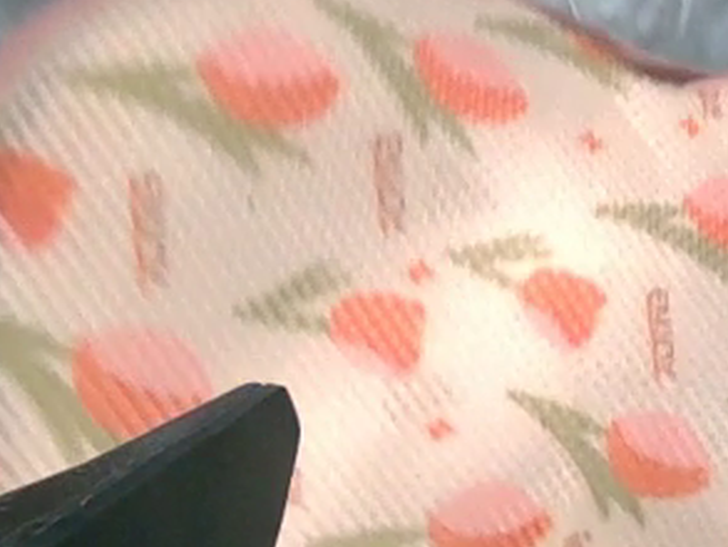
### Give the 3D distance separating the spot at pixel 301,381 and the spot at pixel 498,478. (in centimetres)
approximately 5.0 cm

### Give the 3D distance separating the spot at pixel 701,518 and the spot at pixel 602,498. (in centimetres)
approximately 2.8 cm

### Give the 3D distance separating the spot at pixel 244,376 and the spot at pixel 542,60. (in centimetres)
approximately 10.5 cm

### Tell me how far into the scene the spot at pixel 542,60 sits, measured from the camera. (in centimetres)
approximately 26.8 cm

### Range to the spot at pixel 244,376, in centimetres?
approximately 24.2 cm

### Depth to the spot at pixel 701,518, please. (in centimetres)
approximately 25.9 cm

